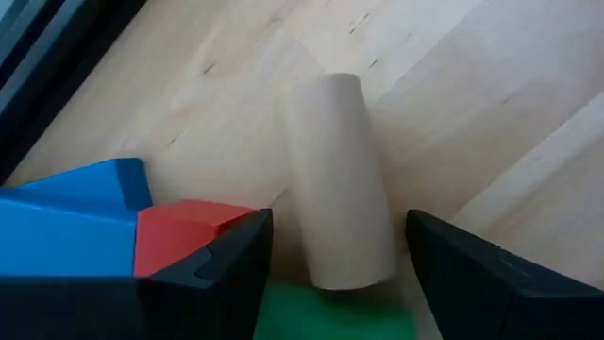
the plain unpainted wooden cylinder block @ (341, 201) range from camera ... 4 inches
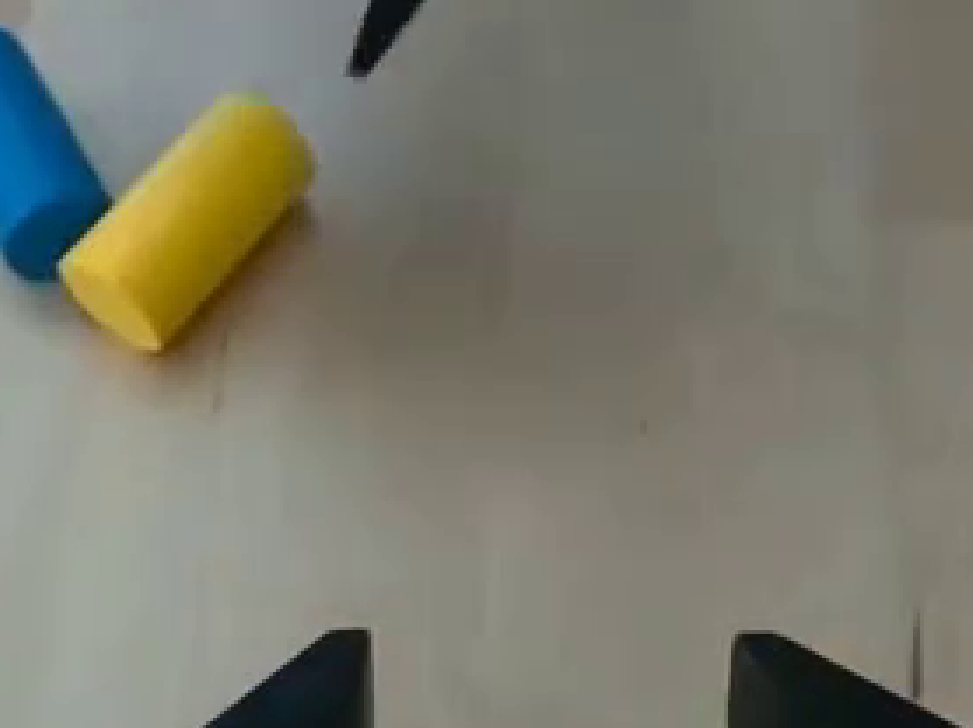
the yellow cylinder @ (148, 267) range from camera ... 10 inches
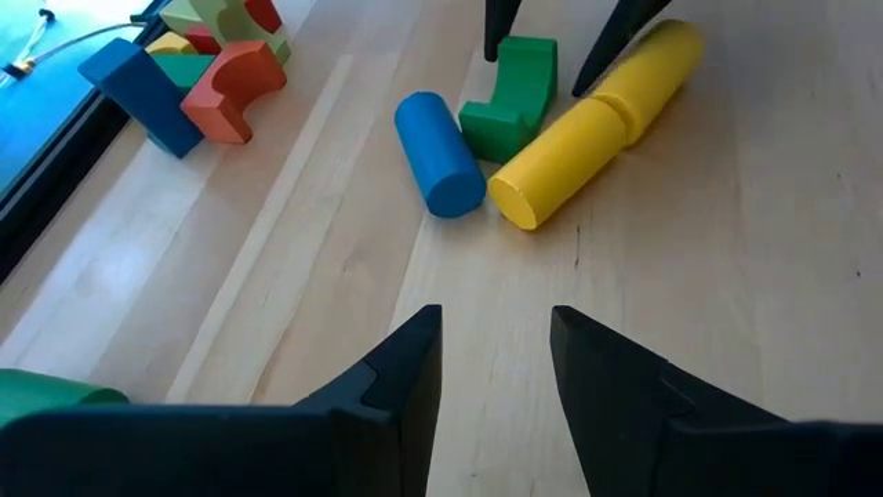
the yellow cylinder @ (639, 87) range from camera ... 8 inches
